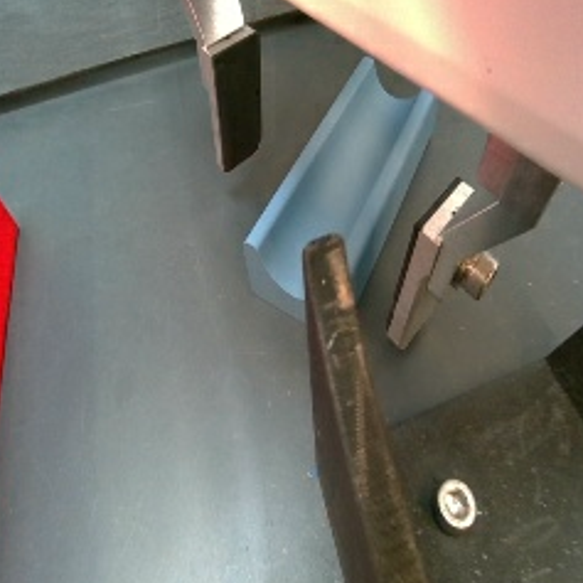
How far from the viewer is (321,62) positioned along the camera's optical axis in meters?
0.226

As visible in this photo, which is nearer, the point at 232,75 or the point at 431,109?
the point at 232,75

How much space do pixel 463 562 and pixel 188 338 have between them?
103 mm

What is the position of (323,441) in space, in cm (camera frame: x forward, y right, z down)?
(8.3, 0.7, 2.5)

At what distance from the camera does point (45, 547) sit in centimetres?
11.3

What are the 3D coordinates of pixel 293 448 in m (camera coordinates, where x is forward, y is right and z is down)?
(0.121, 0.001, 0.037)

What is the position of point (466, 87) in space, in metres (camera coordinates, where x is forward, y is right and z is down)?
(0.061, 0.028, -0.024)

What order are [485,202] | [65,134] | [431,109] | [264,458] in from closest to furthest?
[485,202] → [264,458] → [431,109] → [65,134]

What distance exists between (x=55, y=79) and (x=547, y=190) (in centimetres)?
25.8

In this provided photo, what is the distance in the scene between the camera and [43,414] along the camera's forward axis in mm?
134

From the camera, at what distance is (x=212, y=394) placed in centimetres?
13.2

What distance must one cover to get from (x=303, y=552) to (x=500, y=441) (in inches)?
2.42

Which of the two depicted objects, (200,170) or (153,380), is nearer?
(153,380)

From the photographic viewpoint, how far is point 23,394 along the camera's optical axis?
0.138 meters

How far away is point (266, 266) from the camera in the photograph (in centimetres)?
13.7

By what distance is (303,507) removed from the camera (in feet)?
0.370

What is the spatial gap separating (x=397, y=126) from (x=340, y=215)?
48mm

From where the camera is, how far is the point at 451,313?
0.459 feet

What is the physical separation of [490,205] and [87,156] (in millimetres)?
196

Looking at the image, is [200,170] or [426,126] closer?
[426,126]

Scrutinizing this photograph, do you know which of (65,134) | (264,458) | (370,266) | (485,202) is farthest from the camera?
(65,134)

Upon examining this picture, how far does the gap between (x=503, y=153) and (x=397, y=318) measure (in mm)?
47

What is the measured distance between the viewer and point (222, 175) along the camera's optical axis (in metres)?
0.186
